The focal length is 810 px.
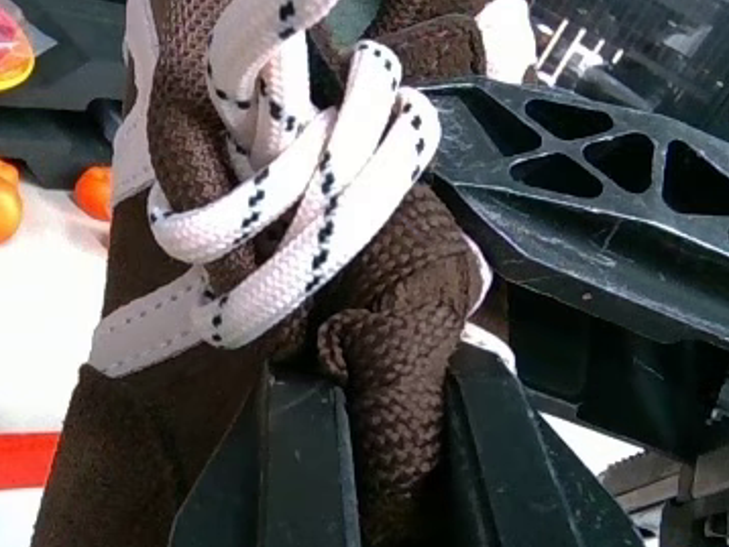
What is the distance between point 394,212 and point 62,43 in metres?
0.479

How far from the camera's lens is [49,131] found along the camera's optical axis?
515 millimetres

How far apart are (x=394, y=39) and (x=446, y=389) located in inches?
2.14

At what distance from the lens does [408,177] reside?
0.264 ft

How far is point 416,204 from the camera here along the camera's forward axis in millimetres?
82

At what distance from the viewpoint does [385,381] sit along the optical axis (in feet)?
0.246

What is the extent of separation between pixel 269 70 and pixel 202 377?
0.036 metres

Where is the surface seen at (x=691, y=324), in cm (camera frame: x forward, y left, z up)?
(9.7, -3.8, -0.6)

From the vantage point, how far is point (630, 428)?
0.122m

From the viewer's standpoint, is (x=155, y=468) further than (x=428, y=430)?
Yes

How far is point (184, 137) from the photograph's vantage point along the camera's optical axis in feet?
0.287

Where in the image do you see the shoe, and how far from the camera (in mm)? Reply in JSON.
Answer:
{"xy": [265, 74], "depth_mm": 79}

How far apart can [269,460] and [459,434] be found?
0.056ft

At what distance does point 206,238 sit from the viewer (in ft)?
0.267

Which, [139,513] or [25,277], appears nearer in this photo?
[139,513]

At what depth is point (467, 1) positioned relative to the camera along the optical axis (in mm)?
114

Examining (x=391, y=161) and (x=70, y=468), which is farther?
(x=70, y=468)

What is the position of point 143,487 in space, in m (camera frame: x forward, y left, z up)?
(0.101, 0.029, -0.028)
